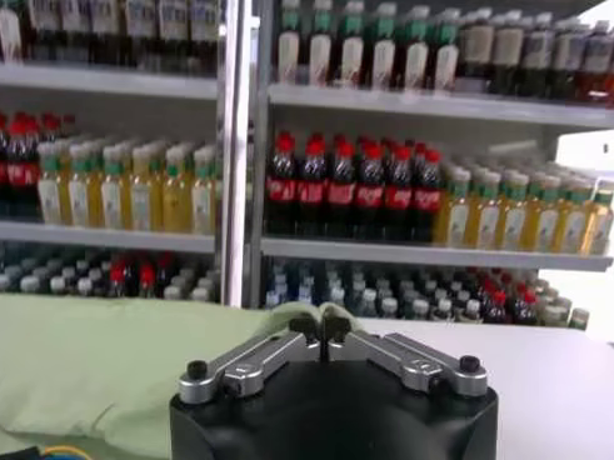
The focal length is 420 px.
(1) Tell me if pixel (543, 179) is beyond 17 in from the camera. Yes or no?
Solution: Yes.
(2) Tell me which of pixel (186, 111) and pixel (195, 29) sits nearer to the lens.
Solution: Pixel (195, 29).
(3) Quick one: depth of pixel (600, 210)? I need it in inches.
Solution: 39.6 in.
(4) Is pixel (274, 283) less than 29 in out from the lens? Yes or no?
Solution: No.
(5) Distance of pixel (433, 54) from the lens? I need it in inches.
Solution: 38.0 in.
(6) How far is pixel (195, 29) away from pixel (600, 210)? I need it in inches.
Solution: 41.7 in.
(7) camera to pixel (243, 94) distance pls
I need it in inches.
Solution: 32.1 in.
